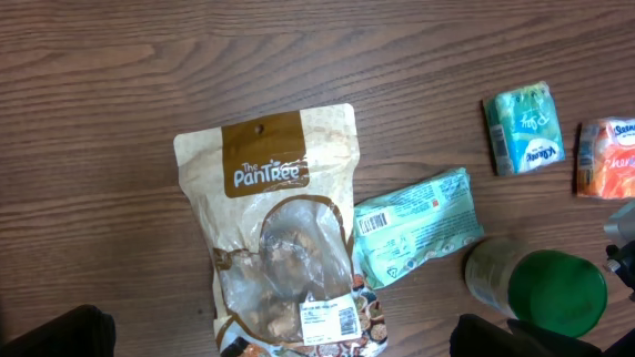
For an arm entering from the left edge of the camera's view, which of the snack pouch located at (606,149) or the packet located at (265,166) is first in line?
the packet
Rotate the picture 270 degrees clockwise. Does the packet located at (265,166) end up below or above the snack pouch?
below
